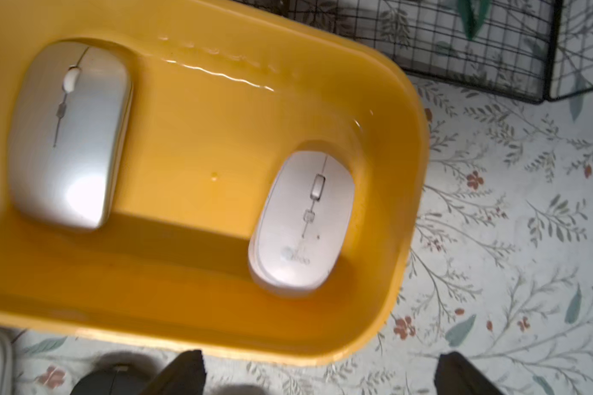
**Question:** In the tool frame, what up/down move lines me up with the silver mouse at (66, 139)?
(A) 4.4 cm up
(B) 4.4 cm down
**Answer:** (A) 4.4 cm up

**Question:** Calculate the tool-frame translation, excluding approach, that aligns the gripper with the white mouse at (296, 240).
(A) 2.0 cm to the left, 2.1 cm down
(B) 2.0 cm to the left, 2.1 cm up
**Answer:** (A) 2.0 cm to the left, 2.1 cm down

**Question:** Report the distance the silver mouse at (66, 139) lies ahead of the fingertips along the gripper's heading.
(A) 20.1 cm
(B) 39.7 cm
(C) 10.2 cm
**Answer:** (C) 10.2 cm

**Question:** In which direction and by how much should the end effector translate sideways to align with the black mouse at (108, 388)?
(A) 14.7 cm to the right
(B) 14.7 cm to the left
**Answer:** (B) 14.7 cm to the left

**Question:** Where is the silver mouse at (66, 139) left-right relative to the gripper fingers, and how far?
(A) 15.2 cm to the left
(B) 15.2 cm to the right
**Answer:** (A) 15.2 cm to the left

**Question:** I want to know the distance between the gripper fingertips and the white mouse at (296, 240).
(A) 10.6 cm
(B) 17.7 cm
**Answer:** (A) 10.6 cm

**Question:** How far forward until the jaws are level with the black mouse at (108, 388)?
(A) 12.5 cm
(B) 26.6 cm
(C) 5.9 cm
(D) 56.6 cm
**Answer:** (C) 5.9 cm

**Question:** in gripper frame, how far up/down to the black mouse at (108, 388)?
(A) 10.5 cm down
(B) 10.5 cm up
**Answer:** (A) 10.5 cm down

